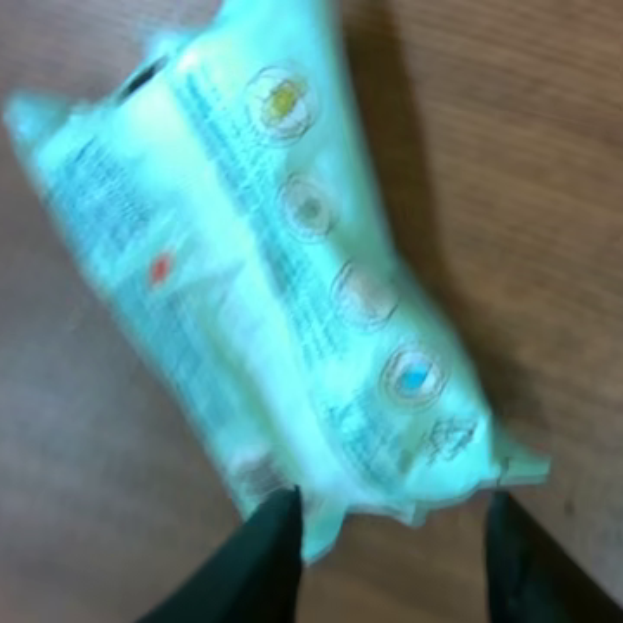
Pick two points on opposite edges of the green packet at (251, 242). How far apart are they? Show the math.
Real size ~ 12.4 cm
Opposite edges: (155, 38), (379, 512)
Apparent size = sqrt((379 - 155)**2 + (512 - 38)**2) = 524 px
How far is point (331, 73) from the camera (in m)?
0.110
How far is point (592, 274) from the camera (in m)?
0.131
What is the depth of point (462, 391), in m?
0.120
